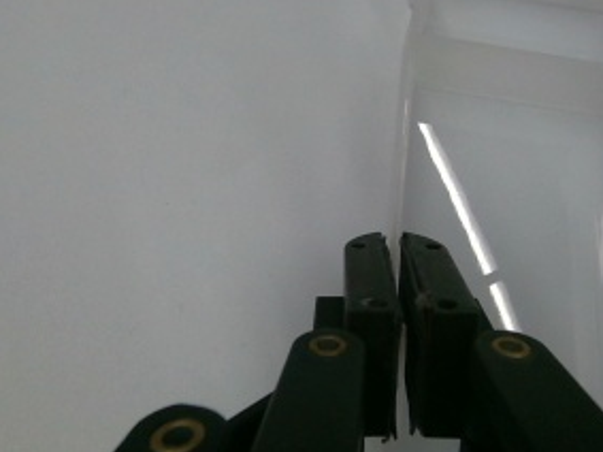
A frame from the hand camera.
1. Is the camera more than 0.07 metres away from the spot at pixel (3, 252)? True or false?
True
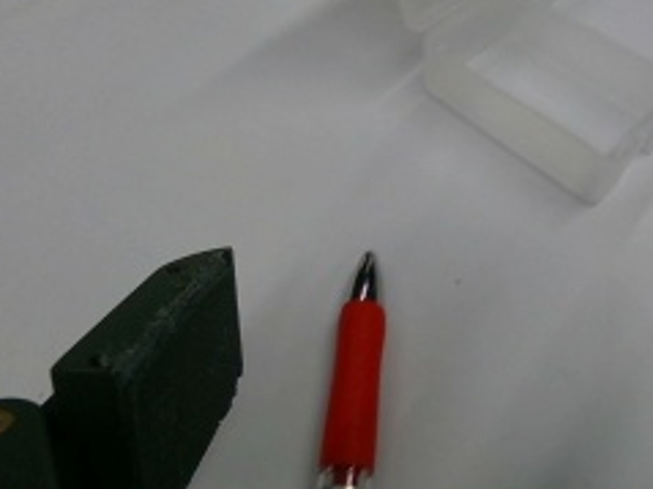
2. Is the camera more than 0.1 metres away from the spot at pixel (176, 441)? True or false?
False
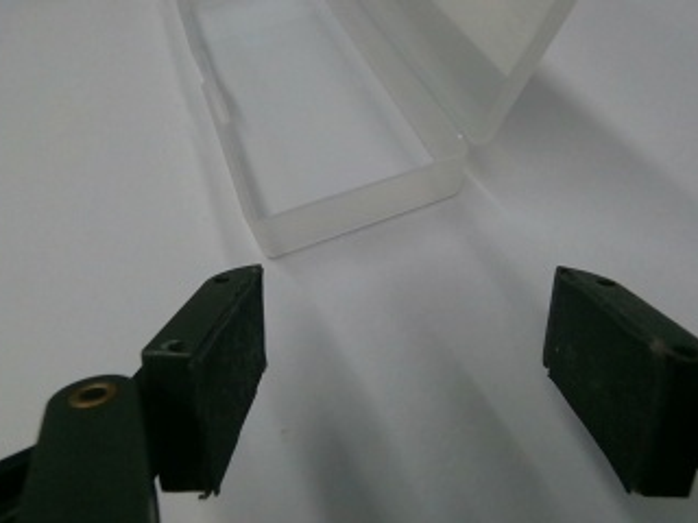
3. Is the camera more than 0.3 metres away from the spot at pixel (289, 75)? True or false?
False
